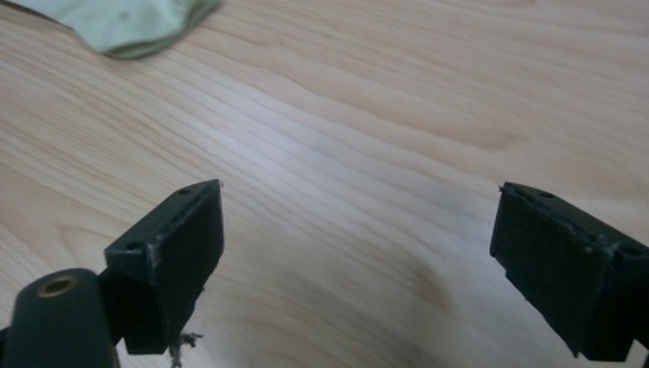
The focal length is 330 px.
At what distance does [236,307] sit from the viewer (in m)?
0.121

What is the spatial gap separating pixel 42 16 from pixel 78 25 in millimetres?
35

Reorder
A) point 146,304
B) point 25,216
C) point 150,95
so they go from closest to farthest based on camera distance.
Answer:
point 146,304 < point 25,216 < point 150,95

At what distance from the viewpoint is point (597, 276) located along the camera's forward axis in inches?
2.45

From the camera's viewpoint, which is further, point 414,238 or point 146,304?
point 414,238

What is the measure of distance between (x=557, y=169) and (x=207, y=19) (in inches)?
7.82

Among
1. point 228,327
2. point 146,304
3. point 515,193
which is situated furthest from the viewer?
point 228,327

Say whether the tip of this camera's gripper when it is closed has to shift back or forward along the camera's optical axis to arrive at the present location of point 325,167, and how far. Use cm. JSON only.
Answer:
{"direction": "forward", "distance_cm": 3.4}

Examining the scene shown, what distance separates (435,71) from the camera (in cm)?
16.9

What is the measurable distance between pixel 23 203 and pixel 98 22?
0.112 m

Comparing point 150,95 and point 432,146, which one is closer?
point 432,146

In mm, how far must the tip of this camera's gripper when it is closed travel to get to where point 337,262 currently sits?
28

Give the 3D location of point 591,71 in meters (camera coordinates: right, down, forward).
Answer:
(0.133, -0.056, 0.164)

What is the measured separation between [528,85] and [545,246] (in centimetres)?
11.8

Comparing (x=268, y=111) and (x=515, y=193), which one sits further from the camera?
(x=268, y=111)

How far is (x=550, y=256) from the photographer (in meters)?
0.074

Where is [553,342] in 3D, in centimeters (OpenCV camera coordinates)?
(7.7, 5.4, 11.1)

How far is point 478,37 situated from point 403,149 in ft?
0.279

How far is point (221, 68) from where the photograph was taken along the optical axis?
0.578 feet

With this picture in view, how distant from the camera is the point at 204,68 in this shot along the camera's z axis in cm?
17.7

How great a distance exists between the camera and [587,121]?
0.151m

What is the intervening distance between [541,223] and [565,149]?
9.2cm

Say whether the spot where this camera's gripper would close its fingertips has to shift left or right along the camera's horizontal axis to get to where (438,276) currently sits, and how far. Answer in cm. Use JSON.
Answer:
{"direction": "right", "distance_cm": 3.4}

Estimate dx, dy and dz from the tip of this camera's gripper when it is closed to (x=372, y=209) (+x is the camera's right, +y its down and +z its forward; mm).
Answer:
(11, 4, 24)

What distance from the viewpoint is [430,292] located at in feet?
0.395

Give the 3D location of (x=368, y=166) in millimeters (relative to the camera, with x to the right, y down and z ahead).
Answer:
(19, -7, 145)

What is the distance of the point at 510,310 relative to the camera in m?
0.116
